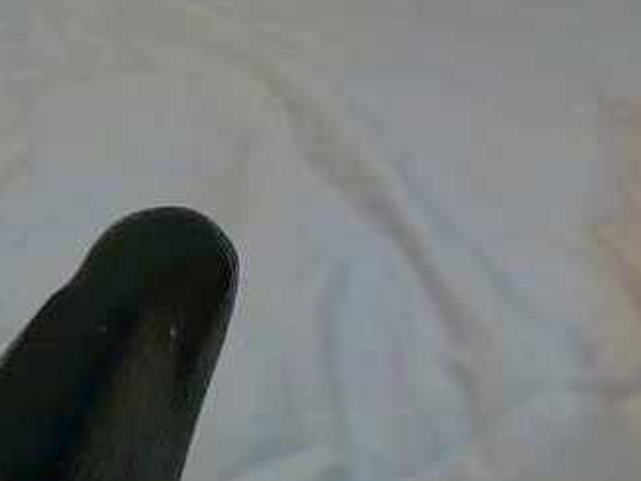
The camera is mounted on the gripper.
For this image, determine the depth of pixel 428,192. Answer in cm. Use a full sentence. Measured from the camera, pixel 428,192 is 46.1 centimeters away.
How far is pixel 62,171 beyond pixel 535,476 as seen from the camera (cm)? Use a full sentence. Compared with pixel 535,476, pixel 62,171 is farther from the lens by 11.4 centimeters.
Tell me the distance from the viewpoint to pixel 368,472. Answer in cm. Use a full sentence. The depth at pixel 368,472 is 32.0 centimeters.
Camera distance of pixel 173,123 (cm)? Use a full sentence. From the viewpoint of this photo, pixel 173,123 is 49.1 centimeters away.
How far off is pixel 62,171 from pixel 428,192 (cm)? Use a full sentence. A straight line from pixel 428,192 to pixel 62,171 would be 19.7 centimeters long.
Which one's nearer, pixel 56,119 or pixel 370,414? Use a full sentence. Of pixel 56,119 and pixel 370,414, the camera is closer to pixel 370,414.
